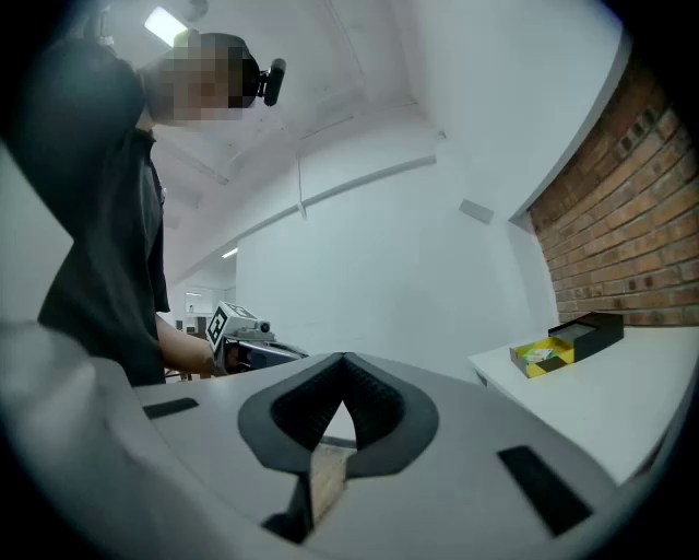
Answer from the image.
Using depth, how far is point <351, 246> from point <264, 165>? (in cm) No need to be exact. about 186 cm
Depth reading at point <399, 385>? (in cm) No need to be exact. about 7 cm
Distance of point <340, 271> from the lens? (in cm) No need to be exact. about 126 cm
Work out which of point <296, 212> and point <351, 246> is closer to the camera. point <351, 246>
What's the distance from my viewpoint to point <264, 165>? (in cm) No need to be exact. about 190 cm
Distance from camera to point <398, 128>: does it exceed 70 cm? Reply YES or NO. YES
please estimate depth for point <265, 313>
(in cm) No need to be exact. about 148 cm
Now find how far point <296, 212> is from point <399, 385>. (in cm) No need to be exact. about 171 cm
